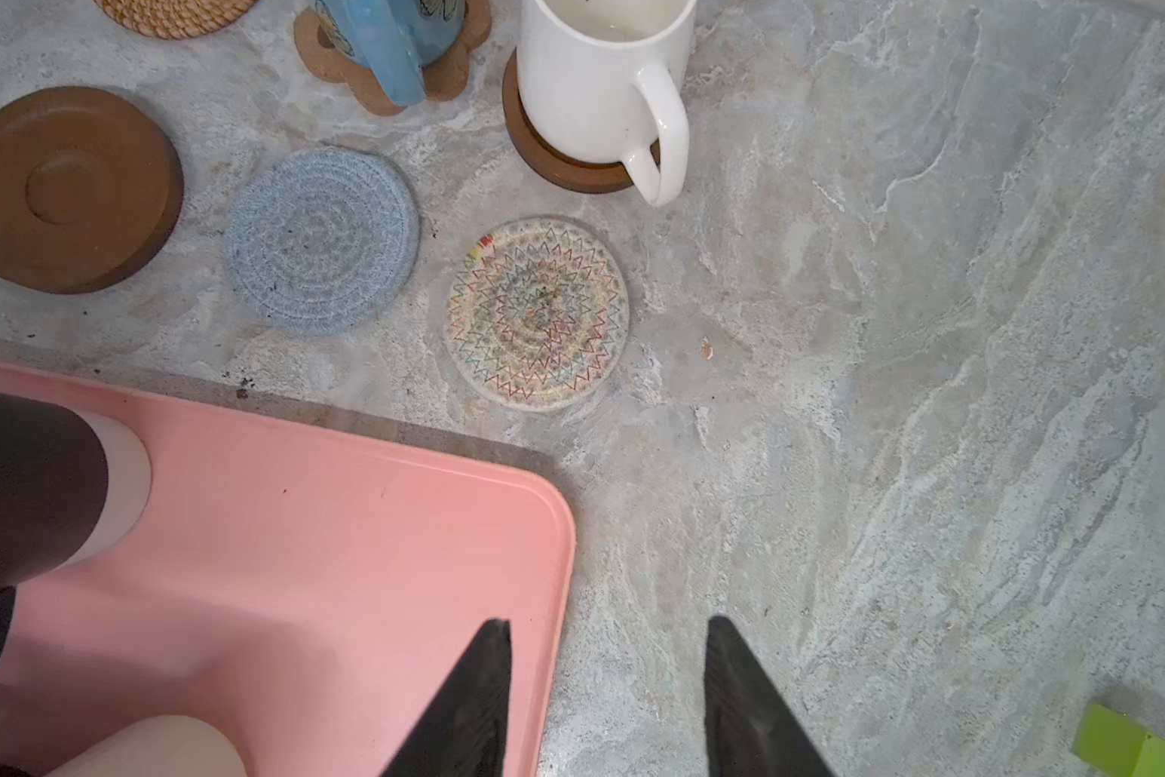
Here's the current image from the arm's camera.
How far away from the viewer does the grey-blue crochet coaster at pixel column 323, row 231 sit?
A. 49.7 centimetres
B. 85.1 centimetres
C. 29.0 centimetres
D. 17.0 centimetres
C. 29.0 centimetres
Planning a pinch grasp on the grey-blue crochet coaster at pixel column 323, row 231: how wide is it?
A. 5.8 centimetres
B. 10.5 centimetres
B. 10.5 centimetres
Not the pixel distance, the real one: how far is the dark wooden coaster at pixel column 66, row 190 from the grey-blue crochet coaster at pixel column 323, row 231?
A. 32.8 centimetres
B. 13.9 centimetres
C. 9.0 centimetres
D. 21.4 centimetres
B. 13.9 centimetres
